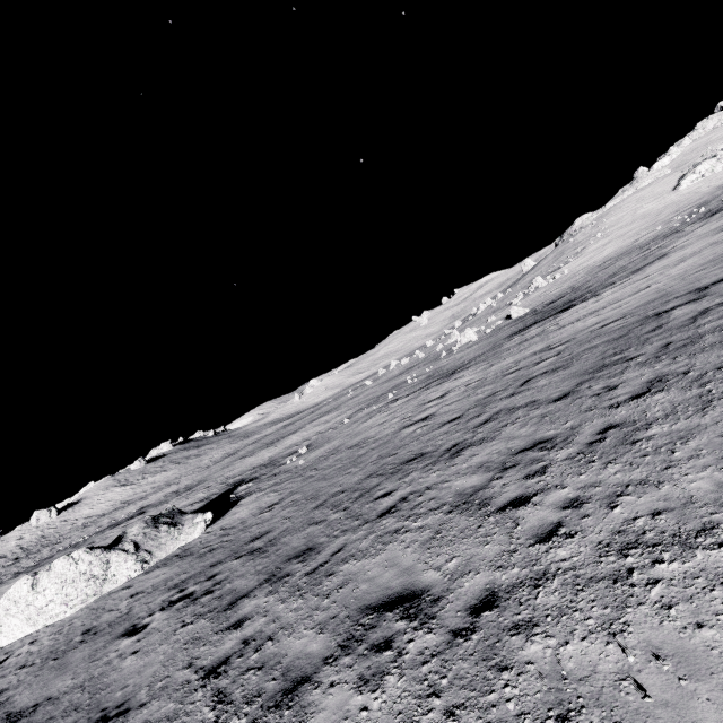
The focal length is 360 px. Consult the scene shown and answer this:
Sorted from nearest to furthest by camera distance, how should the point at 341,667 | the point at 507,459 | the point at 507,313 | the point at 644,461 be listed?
the point at 341,667
the point at 644,461
the point at 507,459
the point at 507,313

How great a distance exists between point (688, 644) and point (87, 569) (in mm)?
19653

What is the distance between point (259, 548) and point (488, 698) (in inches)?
356

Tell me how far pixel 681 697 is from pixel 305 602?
5.44m

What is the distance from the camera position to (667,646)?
2.95 metres

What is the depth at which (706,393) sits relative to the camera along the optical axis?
19.6 ft

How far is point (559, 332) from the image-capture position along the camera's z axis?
17609 mm

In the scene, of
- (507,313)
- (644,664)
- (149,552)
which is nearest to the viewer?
(644,664)

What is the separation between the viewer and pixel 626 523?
434cm

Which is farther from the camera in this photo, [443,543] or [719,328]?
[719,328]

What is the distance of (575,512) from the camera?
4.98 m

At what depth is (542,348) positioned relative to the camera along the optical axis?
53.0ft

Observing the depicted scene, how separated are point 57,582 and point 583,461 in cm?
1943

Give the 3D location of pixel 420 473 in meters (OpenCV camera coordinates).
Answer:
(1.55, 2.93, 9.42)

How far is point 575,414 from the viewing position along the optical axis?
786 centimetres

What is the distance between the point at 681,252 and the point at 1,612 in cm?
3849

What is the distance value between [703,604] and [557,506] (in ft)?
7.19

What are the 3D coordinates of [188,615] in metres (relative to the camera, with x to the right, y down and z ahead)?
(-4.24, 6.20, 8.84)

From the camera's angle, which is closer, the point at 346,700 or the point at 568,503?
the point at 346,700

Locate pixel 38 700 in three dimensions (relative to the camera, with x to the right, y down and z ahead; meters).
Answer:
(-7.56, 7.96, 8.48)

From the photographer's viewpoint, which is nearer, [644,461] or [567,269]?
[644,461]

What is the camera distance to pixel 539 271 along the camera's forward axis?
208 feet

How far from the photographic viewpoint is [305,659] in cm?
508
